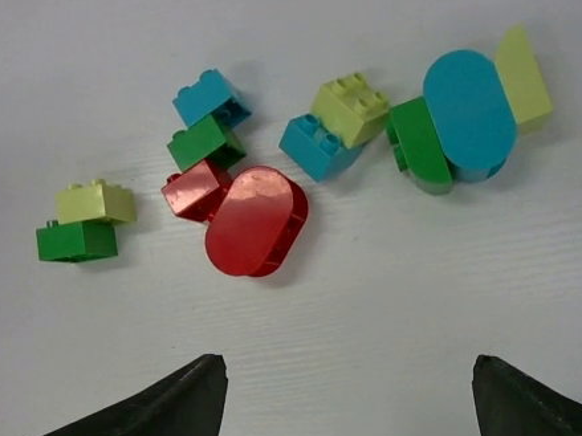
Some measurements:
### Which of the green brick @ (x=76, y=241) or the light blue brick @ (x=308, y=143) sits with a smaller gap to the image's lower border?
the green brick

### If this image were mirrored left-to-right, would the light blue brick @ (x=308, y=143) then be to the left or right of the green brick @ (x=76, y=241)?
left

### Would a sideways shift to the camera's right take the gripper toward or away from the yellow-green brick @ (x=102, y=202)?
away from

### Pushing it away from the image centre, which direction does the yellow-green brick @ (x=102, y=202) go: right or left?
left

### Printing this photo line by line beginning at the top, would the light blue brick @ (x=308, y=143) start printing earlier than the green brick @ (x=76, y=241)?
yes

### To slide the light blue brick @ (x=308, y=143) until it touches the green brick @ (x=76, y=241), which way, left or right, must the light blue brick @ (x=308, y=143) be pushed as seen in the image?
left

